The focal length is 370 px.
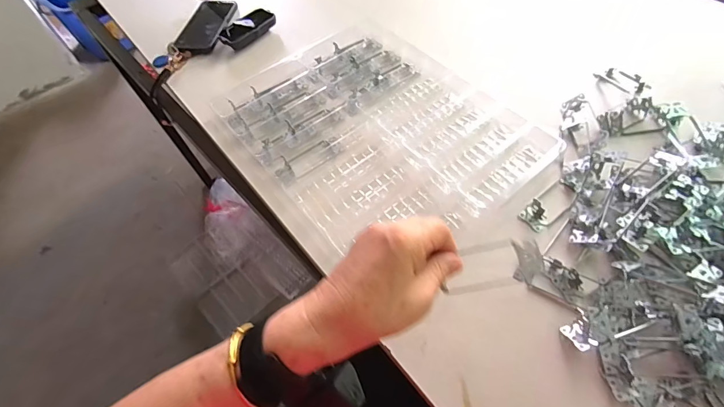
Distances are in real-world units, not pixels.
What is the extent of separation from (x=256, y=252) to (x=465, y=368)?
961 mm

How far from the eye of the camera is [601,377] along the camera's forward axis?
358mm

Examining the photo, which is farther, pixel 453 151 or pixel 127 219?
pixel 127 219

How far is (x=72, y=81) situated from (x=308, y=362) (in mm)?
2112

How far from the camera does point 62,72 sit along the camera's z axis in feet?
5.64

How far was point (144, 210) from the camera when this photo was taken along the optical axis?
1.42 metres

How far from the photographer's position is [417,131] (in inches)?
21.76

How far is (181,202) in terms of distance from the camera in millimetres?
1441

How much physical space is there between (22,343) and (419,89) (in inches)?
55.48

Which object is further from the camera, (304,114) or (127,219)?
(127,219)

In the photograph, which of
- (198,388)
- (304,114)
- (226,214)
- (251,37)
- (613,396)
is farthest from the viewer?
(226,214)

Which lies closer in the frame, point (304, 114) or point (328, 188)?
point (328, 188)

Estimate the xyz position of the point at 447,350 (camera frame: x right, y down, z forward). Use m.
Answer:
(0.092, 0.158, 0.389)

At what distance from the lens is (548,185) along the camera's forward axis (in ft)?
1.60

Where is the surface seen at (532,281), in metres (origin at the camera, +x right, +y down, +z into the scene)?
(0.198, 0.091, 0.418)

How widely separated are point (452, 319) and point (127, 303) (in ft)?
4.22

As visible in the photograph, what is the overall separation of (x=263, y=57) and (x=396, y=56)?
0.24 metres

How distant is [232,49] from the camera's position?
27.41 inches

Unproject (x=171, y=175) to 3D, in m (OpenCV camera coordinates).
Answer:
(-0.753, -0.113, 1.488)

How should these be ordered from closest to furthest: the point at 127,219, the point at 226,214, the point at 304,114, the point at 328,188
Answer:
the point at 328,188 < the point at 304,114 < the point at 226,214 < the point at 127,219

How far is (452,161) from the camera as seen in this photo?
1.702ft

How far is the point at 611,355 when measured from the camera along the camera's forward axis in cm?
36.5

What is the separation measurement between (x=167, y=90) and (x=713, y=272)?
2.700 ft
